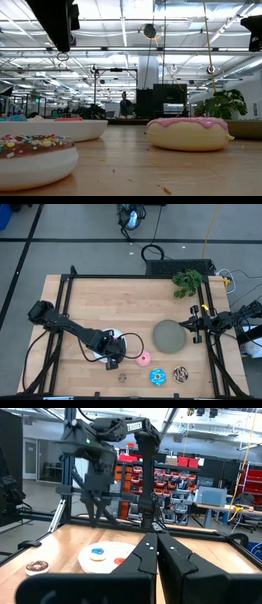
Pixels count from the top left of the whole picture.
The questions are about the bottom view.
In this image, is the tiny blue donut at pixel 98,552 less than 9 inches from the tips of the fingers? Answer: Nope.
